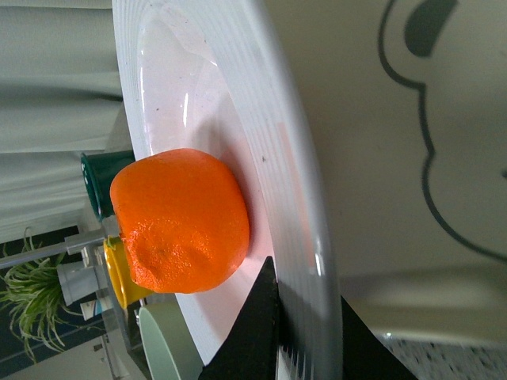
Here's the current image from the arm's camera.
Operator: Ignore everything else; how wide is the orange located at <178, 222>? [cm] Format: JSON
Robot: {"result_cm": 5.4}
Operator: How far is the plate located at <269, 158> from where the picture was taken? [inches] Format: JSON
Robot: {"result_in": 2.6}
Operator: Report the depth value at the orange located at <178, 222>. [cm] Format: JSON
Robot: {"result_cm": 12.6}
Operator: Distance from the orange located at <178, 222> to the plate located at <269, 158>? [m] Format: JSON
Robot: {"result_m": 0.071}
